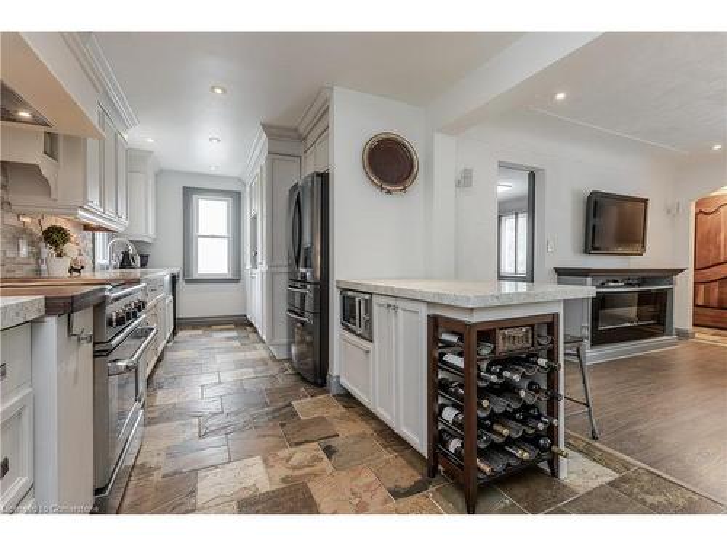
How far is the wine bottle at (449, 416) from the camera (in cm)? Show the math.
Endpoints: (438, 416), (463, 416)
Physical size ≈ 11.7 cm
Size in the image = 463 - 438 = 25 px
Focal length ≈ 330 px
Distance from the camera = focal length · physical size / size in the image = 330 · 11.7 / 25 = 154.4 cm
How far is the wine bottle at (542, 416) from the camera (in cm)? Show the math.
Endpoints: (527, 414), (558, 423)
Physical size ≈ 15.3 cm
Size in the image = √((558 - 527)² + (423 - 414)²) = 32 px
Distance from the camera = focal length · physical size / size in the image = 330 · 15.3 / 32 = 157.8 cm
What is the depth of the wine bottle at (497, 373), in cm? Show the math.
Endpoints: (478, 365), (521, 376)
Physical size ≈ 19.7 cm
Size in the image = √((521 - 478)² + (376 - 365)²) = 44 px
Distance from the camera = focal length · physical size / size in the image = 330 · 19.7 / 44 = 147.8 cm
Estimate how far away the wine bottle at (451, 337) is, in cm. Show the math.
Endpoints: (439, 334), (462, 342)
Physical size ≈ 11.1 cm
Size in the image = √((462 - 439)² + (342 - 334)²) = 24 px
Distance from the camera = focal length · physical size / size in the image = 330 · 11.1 / 24 = 152.6 cm
